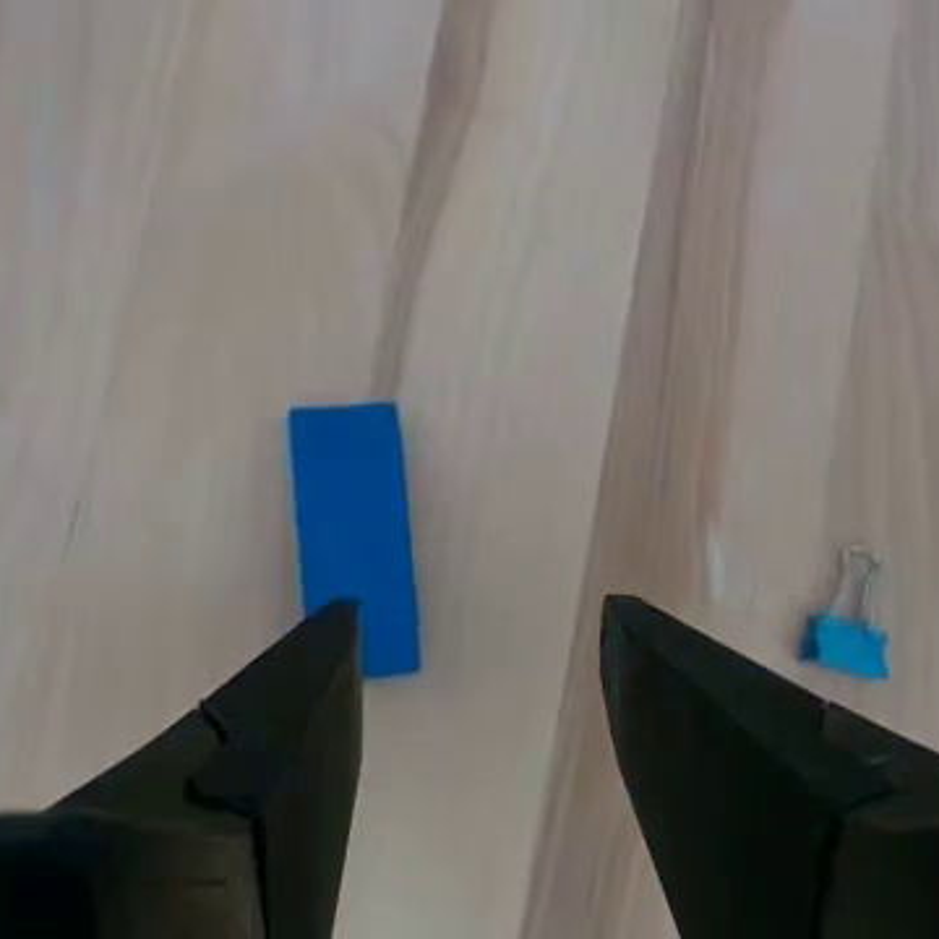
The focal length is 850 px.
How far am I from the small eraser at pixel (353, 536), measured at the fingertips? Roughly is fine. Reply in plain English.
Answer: From the end effector fingertips to the small eraser at pixel (353, 536) it is 0.05 m.
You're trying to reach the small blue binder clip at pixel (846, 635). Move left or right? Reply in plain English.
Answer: Measured against the claw, the small blue binder clip at pixel (846, 635) lies right.
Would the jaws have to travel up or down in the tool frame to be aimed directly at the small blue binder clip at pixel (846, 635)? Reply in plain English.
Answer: To aim directly at the small blue binder clip at pixel (846, 635), the end effector must shift, in its own frame, down.
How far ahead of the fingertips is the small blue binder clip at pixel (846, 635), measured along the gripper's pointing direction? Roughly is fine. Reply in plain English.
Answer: Depth-wise, along the approach, the small blue binder clip at pixel (846, 635) lies in front of the fingers by 0.05 m.
